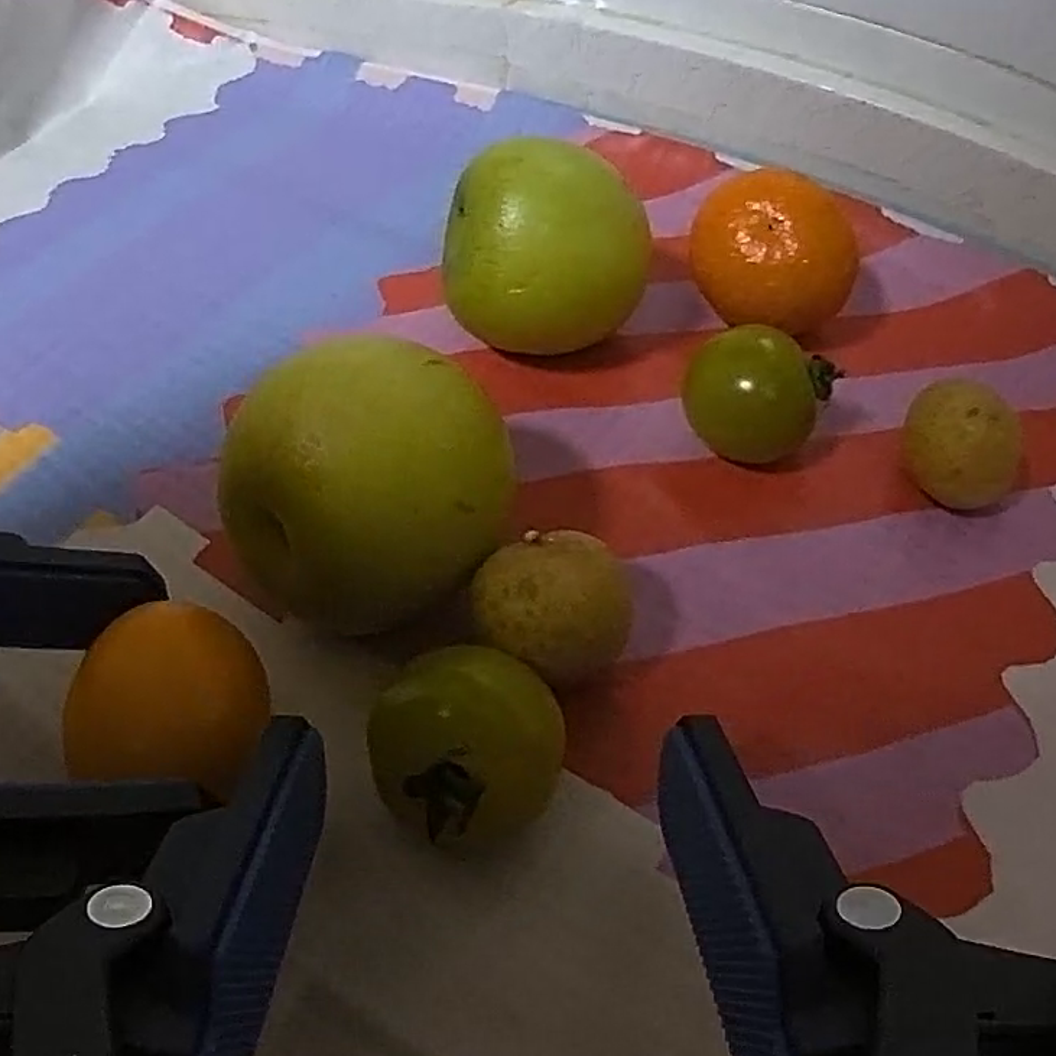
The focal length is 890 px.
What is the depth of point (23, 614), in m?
0.128
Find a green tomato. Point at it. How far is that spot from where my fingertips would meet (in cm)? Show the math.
Where the fingertips would meet: pixel (498, 743), depth ≈ 12.9 cm
Green tomato: pixel (754, 393), depth ≈ 16.8 cm
Forward = object depth - fingertip depth = 16.8 - 12.9 = 3.9 cm
Right of the fingertips ≈ 5.0 cm
Down from the fingertips ≈ -5.7 cm
Distance = √(forward² + right² + down²) = √(3.9² + 5.0² + (-5.7)²) = 8.5 cm
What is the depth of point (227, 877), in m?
0.082
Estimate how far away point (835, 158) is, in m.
0.231
